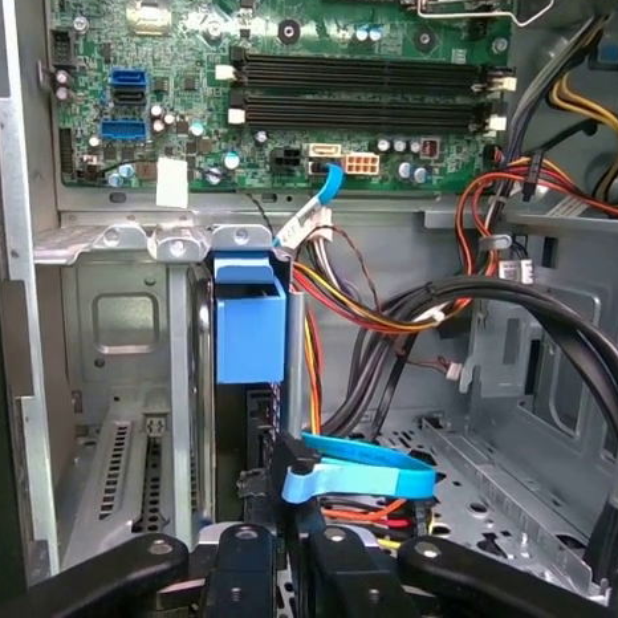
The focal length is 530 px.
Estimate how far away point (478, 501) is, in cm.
26.7
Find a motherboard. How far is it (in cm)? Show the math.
Position in the image: (255, 81)
Edge pixels: (52, 88), (512, 88)
Size in pixels = 512 - 52 = 460 px
Actual size: about 24.6 cm
Depth = focal length * actual size / size in pixels = 530 * 24.6 / 460 = 28.3 cm
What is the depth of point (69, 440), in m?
0.28
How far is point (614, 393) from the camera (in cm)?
21.5
